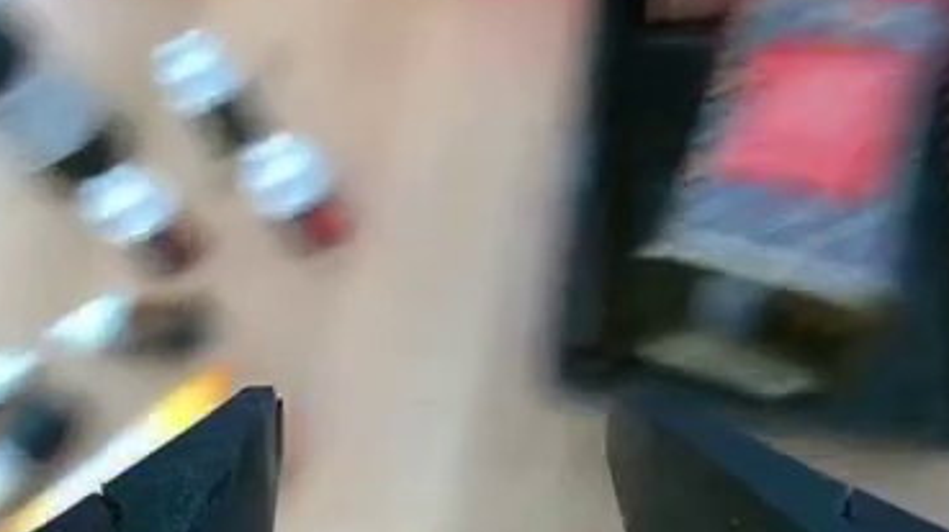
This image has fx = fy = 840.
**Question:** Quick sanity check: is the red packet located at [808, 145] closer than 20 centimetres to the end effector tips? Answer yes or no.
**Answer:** Yes

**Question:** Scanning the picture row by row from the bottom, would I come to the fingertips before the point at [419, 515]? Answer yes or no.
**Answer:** No

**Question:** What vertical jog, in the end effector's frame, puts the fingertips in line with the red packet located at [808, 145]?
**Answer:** 2.2 centimetres up

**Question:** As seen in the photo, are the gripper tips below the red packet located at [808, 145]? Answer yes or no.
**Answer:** Yes

